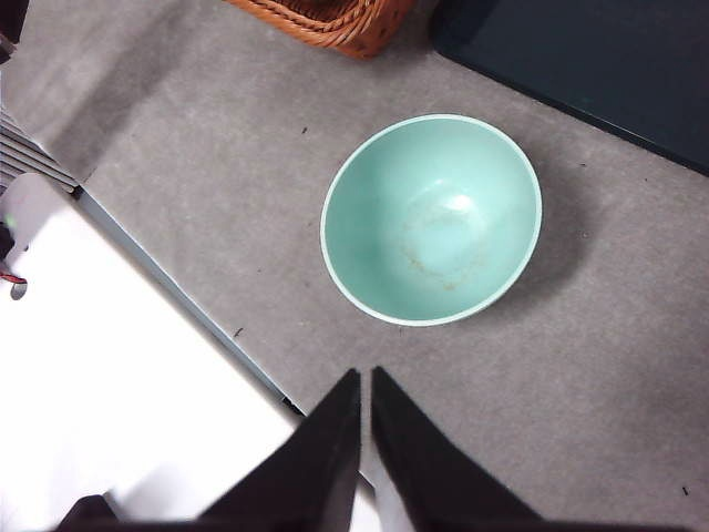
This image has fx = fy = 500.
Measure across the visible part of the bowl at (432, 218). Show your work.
True span ~ 12.1 cm
Edge pixels: (321, 220), (541, 220)
Apparent span = 541 - 321 = 220 px
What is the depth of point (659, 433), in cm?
25.1
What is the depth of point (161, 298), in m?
0.378
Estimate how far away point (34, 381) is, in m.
0.398
